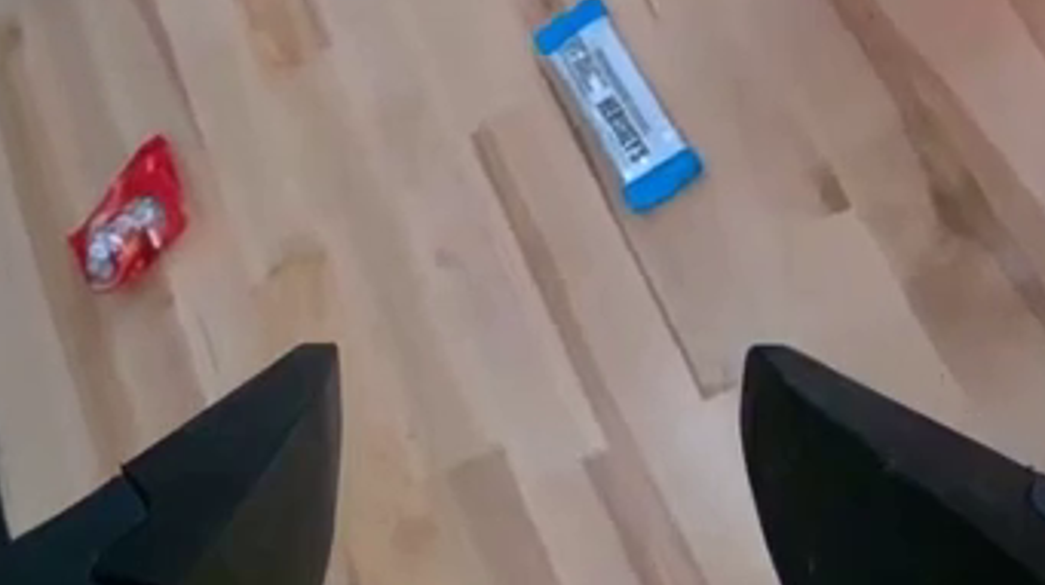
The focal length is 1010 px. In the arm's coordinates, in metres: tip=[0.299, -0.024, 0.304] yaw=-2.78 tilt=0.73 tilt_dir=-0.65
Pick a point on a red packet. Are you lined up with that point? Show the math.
Red packet: pixel (133, 225)
Where the gripper would land, going straight down: (847, 459)
Offset right in the image ≈ -0.333 m
Offset up in the image ≈ 0.116 m
Image right, in the arm's axes = (cos(yaw), sin(yaw)) = (cos(-2.78), sin(-2.78)) = (-0.935, -0.354)
Image up, in the arm's axes = (-sin(yaw), cos(yaw)) = (0.354, -0.935)
Move = offset right × image right + offset up × image up = -0.333 × (-0.935, -0.354) + 0.116 × (0.354, -0.935) = (0.352, 0.009) m
Target = tip + move = (0.299, -0.024) + (0.352, 0.009) = (0.651, -0.015) m
Length of the move = √(0.352² + 0.009²) = 0.352 m
Lined up (within 0.02 m)? 0.352 ≥ 0.02, so no
